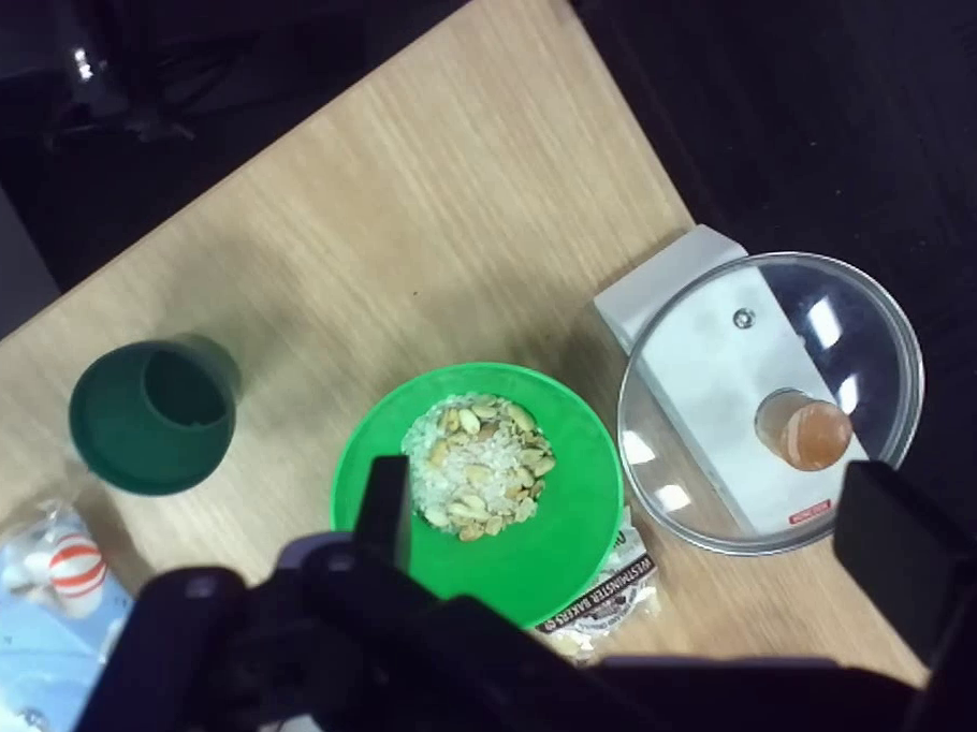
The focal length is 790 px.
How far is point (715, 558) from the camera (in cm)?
53.2
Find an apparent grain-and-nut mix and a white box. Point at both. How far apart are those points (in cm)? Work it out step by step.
Apparent grain-and-nut mix: at (480, 466), depth ≈ 47.7 cm
White box: at (665, 273), depth ≈ 44.4 cm
Offset across the image ≈ 15.3 cm
Depth offset = 47.7 − 44.4 = 3.3 cm
Straight-line distance = √(offset across the image² + depth offset²) = √(15.3² + 3.3²) = 15.7 cm
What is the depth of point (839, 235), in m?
1.400
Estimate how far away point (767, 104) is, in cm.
132.6
